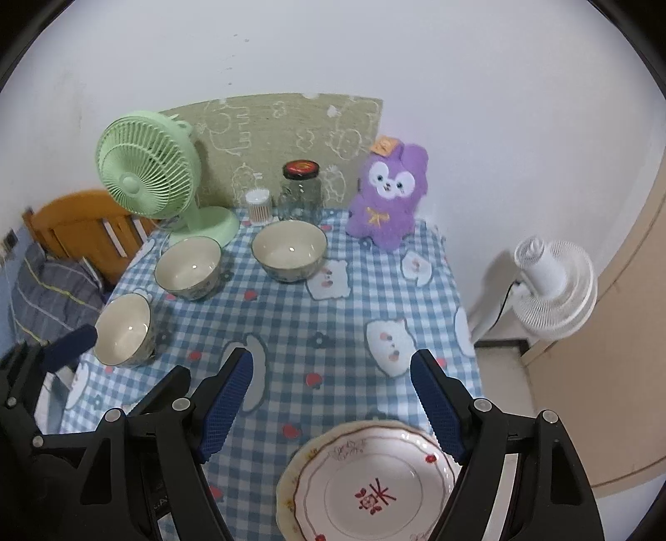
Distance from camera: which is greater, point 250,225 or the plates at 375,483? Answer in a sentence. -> In this photo, of point 250,225 and the plates at 375,483, the more distant one is point 250,225.
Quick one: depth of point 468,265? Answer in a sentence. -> As far as I can tell, point 468,265 is 71.3 centimeters from the camera.
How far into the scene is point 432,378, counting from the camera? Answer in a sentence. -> In camera coordinates, point 432,378 has a depth of 9.0 centimeters.
